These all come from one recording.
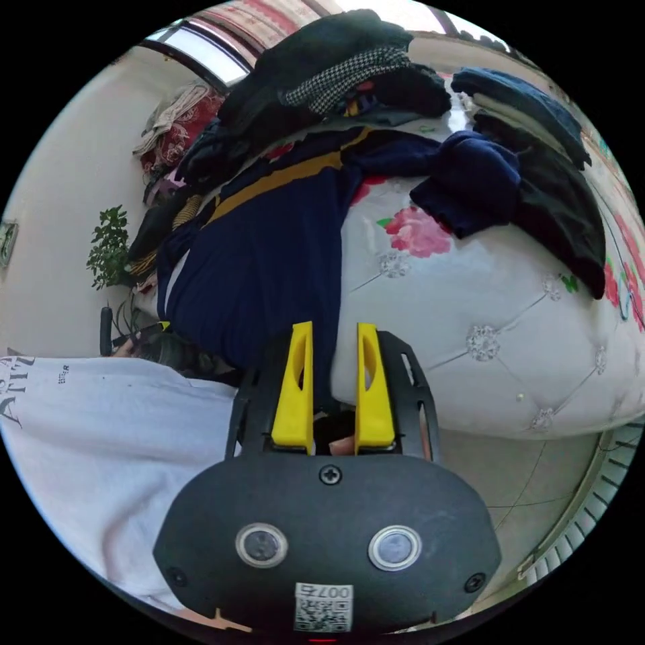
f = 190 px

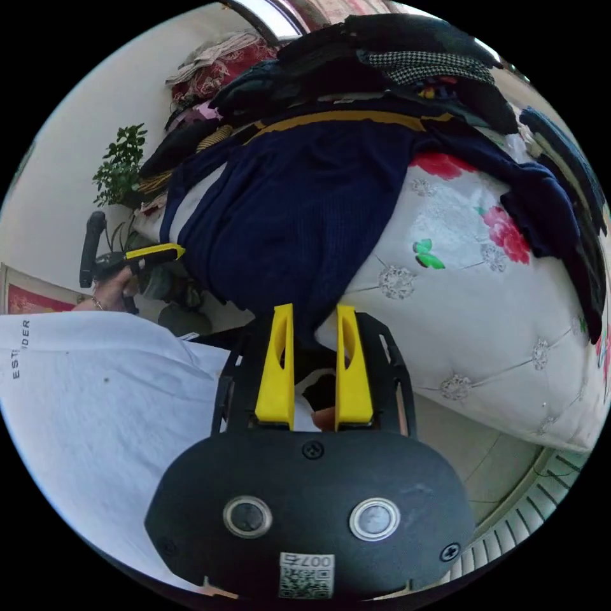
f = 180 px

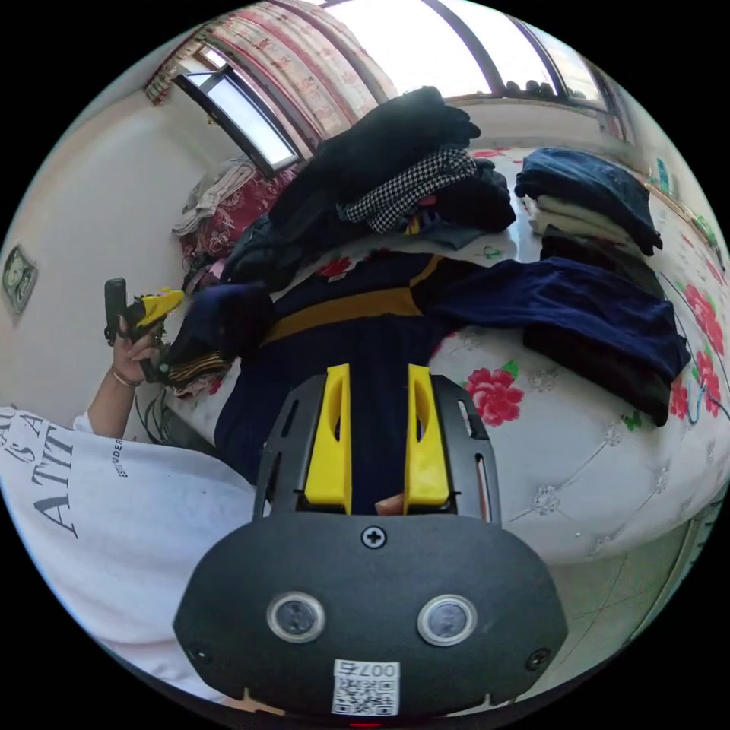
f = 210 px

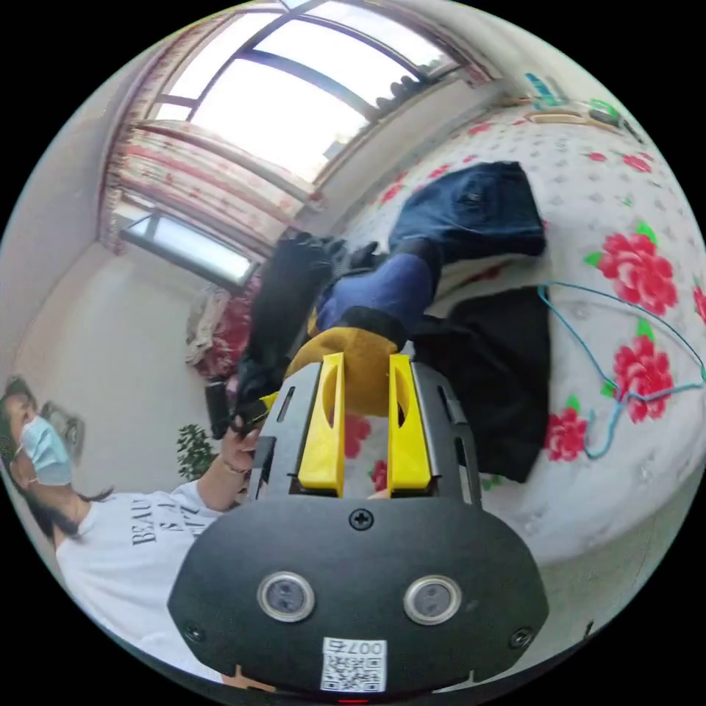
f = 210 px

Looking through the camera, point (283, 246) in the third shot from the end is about 210 millimetres away.
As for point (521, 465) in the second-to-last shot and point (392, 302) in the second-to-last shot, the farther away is point (392, 302) in the second-to-last shot.
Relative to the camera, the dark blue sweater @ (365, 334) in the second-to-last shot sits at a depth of 388 millimetres.
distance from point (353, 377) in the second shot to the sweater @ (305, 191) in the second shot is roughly 241 millimetres
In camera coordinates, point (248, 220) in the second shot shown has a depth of 242 millimetres.
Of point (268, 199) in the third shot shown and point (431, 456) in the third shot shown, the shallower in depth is point (431, 456) in the third shot shown.
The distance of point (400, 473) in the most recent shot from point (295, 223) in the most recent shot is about 1837 millimetres.
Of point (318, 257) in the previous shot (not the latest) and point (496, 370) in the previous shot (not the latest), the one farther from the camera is point (318, 257) in the previous shot (not the latest).
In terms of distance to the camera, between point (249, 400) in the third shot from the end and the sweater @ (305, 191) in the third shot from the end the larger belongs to the sweater @ (305, 191) in the third shot from the end.
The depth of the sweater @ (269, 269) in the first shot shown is 270 millimetres.
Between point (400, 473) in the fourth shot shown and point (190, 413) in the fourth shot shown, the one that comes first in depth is point (400, 473) in the fourth shot shown.
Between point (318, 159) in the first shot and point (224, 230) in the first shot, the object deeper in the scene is point (224, 230) in the first shot.
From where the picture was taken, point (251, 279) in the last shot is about 1582 millimetres away.
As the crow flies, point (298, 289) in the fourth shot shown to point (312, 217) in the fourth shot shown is 1322 millimetres.
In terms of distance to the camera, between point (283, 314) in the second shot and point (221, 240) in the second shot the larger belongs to point (221, 240) in the second shot.
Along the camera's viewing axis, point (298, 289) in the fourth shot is 520 millimetres out.
